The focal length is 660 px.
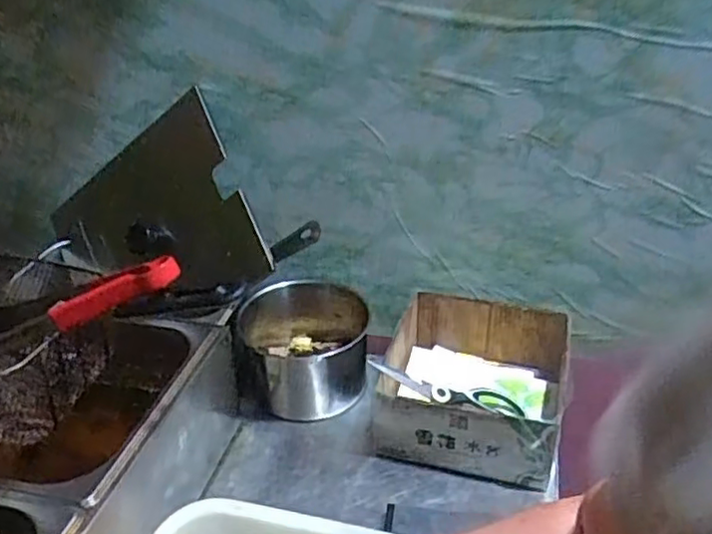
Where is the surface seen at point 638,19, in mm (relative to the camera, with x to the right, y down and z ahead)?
(281, -247, 654)

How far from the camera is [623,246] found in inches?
31.25

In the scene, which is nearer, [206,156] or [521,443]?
[521,443]

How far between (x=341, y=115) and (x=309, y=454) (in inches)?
16.52

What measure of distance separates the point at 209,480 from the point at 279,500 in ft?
0.29

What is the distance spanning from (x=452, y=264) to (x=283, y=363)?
261mm

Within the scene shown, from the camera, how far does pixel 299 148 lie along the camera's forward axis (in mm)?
869

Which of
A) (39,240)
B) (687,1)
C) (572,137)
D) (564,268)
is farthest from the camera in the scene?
(39,240)

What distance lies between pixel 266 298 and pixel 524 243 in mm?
365

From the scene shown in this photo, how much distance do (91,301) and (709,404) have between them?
49.8cm

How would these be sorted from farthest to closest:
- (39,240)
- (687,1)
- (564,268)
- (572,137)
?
1. (39,240)
2. (564,268)
3. (572,137)
4. (687,1)

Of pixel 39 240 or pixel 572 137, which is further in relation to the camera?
pixel 39 240

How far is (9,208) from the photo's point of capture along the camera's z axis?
1060 mm

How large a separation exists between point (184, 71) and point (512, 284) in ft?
1.66

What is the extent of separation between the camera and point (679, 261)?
778mm

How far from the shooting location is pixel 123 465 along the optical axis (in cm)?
58.7

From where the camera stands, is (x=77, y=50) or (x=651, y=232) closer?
(x=651, y=232)

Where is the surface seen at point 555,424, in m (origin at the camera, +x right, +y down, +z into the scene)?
(0.207, 0.164, 0.682)

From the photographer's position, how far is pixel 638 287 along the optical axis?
0.81 meters

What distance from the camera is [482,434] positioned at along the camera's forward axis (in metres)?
0.71

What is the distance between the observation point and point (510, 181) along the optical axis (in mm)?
797

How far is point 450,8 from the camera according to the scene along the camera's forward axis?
72.1cm

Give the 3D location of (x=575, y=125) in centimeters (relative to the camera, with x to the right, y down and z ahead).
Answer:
(24.4, -15.7, 72.9)
